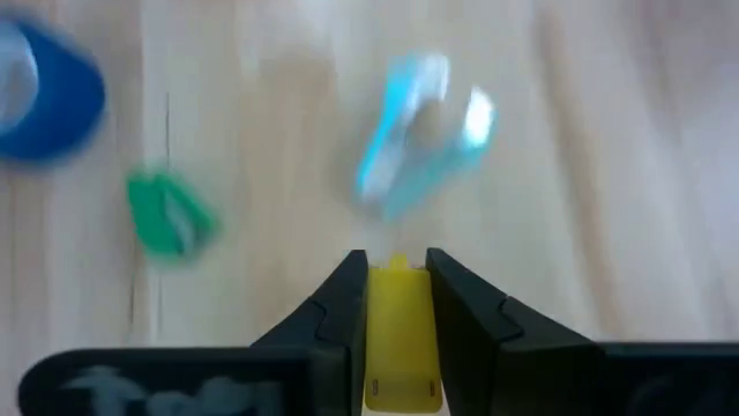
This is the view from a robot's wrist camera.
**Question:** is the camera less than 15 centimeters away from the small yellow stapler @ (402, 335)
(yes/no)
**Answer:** Yes

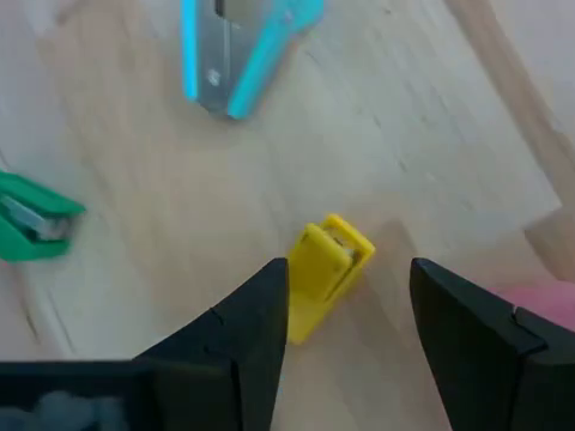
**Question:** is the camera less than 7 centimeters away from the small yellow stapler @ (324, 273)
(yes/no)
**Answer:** No

